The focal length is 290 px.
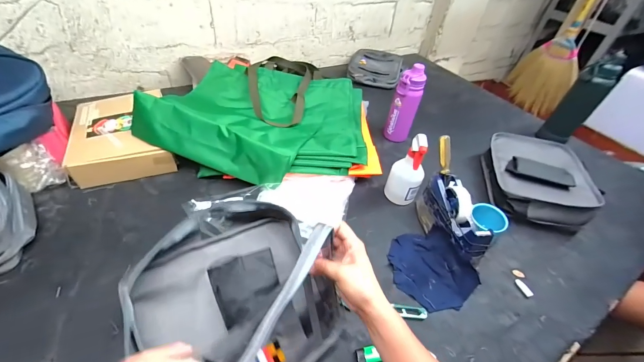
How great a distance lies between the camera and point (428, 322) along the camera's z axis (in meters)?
0.510

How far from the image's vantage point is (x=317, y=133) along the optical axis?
796 mm

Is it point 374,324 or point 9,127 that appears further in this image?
point 9,127

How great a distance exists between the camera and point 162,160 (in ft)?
2.269

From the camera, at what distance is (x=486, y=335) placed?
0.509 meters

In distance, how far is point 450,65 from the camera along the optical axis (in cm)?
162.0

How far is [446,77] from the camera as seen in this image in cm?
115.1

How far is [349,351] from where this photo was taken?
46.7 centimetres

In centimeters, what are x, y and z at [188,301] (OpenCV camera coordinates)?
(-18.8, 16.9, 40.1)

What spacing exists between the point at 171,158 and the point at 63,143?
22.7cm

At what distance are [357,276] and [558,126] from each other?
95.1 cm

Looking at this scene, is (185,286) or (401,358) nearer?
(401,358)

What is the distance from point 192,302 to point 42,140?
21.27 inches

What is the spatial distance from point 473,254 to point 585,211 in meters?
0.357

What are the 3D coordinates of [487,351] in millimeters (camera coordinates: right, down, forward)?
(284, 291, 489)

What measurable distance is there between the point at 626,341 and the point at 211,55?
173.4 centimetres

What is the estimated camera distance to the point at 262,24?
1.091 m

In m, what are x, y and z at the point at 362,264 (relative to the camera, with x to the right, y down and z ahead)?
(0.053, 0.110, 0.377)

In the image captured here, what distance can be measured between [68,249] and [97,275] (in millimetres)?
89

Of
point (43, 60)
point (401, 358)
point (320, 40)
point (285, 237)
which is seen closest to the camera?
point (401, 358)

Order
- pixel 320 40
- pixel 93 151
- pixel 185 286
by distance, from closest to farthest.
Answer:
pixel 185 286
pixel 93 151
pixel 320 40

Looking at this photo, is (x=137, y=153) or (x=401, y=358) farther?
(x=137, y=153)

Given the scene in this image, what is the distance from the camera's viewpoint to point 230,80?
33.20 inches
